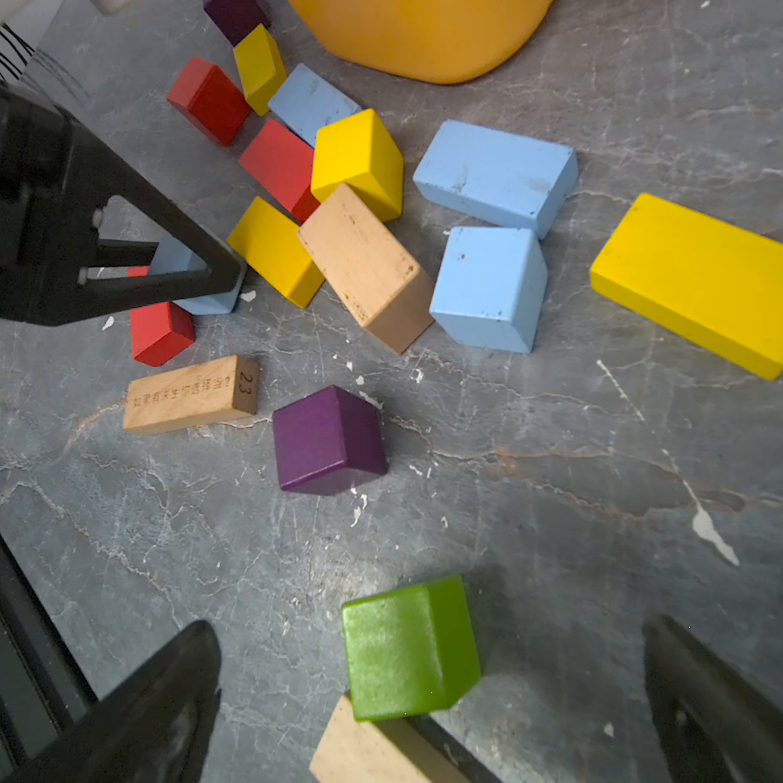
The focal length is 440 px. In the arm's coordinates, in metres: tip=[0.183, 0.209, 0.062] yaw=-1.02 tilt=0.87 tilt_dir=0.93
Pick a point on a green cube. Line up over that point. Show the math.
Green cube: at (410, 648)
Going straight down, the gripper lands at: (498, 608)
Error right in the picture ≈ -0.017 m
Error up in the picture ≈ -0.007 m
Picture right, in the arm's axes = (cos(yaw), sin(yaw)) = (cos(-1.02), sin(-1.02)) = (0.523, -0.852)
Picture up, in the arm's axes = (-sin(yaw), cos(yaw)) = (0.852, 0.523)
Move = error right · picture right + error up · picture up = -0.017 · (0.523, -0.852) + (-0.007) · (0.852, 0.523) = (-0.015, 0.011) m
Goal = tip + move = (0.183, 0.209) + (-0.015, 0.011) = (0.168, 0.220) m
Distance to move = √((-0.015)² + 0.011²) = 0.019 m
Lined up before moving (within 0.02 m)? 0.019 < 0.02, so yes
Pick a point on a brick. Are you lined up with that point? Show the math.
Brick: at (494, 177)
Going straight down, the gripper lands at: (498, 608)
Error right in the picture ≈ 0.010 m
Error up in the picture ≈ 0.143 m
Picture right, in the arm's axes = (cos(yaw), sin(yaw)) = (cos(-1.02), sin(-1.02)) = (0.523, -0.852)
Picture up, in the arm's axes = (-sin(yaw), cos(yaw)) = (0.852, 0.523)
Move = error right · picture right + error up · picture up = 0.010 · (0.523, -0.852) + 0.143 · (0.852, 0.523) = (0.127, 0.066) m
Goal = tip + move = (0.183, 0.209) + (0.127, 0.066) = (0.310, 0.275) m
Distance to move = √(0.127² + 0.066²) = 0.143 m
Lined up (within 0.02 m)? 0.143 ≥ 0.02, so no
